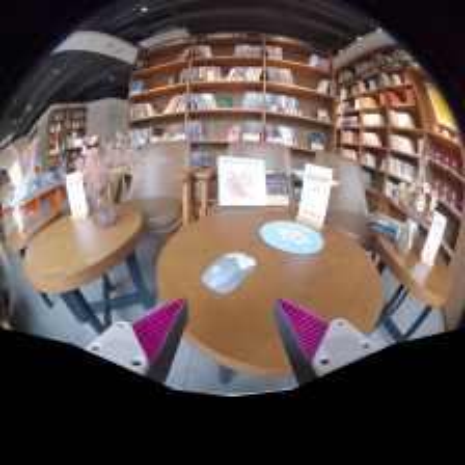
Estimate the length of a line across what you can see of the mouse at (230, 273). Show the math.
True size: about 6.1 cm
Edge pixels: (217, 260), (239, 282)
Apparent size = sqrt((239 - 217)^2 + (282 - 260)^2) = 31 px
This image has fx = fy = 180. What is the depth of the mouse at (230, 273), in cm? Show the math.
Depth = focal length * true size / apparent size = 180 * 6.1 / 31 = 35.4 cm
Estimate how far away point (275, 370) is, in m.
0.197
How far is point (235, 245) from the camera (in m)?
0.480
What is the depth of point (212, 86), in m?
1.584
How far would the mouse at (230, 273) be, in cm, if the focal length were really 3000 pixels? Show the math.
Depth = focal length * true size / apparent size = 3000 * 6.1 / 31 = 590.3 cm
